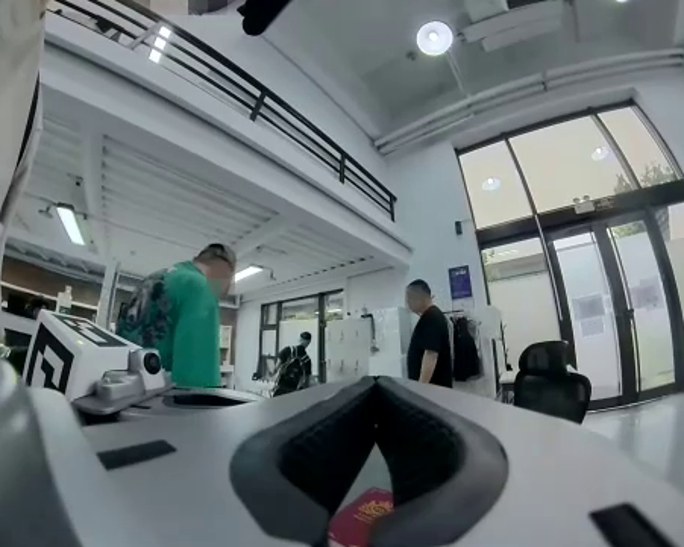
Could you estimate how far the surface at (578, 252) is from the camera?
~1.955 metres
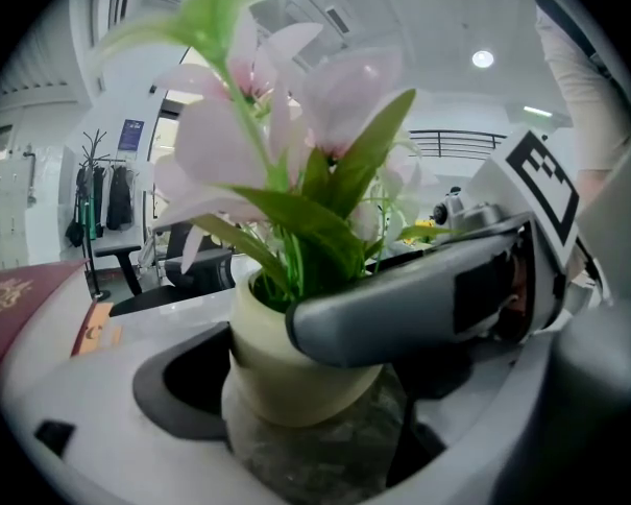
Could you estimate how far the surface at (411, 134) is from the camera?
~3.142 metres
